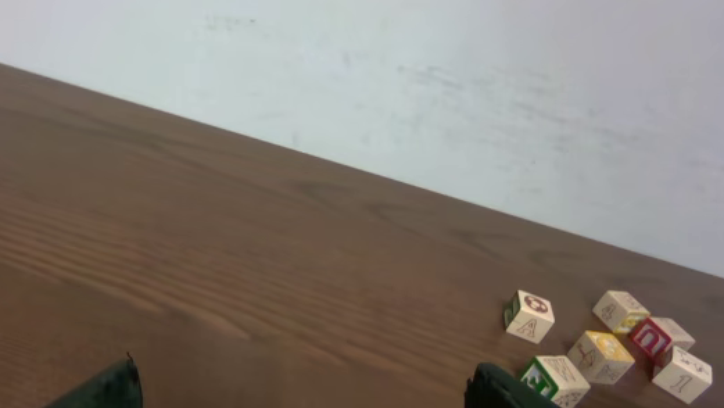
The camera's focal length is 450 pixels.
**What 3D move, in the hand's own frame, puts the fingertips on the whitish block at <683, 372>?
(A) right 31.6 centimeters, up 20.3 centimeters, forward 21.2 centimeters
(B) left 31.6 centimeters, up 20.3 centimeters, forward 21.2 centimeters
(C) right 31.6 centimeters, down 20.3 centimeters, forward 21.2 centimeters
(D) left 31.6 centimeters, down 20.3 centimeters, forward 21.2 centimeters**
(C) right 31.6 centimeters, down 20.3 centimeters, forward 21.2 centimeters

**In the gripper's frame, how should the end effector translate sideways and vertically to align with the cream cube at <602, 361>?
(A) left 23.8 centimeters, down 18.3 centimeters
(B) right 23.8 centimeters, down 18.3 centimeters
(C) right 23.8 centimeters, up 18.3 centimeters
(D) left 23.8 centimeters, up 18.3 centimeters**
(B) right 23.8 centimeters, down 18.3 centimeters

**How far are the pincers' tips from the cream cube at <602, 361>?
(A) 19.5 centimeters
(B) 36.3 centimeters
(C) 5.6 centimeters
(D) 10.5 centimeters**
(B) 36.3 centimeters

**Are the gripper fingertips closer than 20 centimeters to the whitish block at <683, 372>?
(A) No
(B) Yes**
(A) No

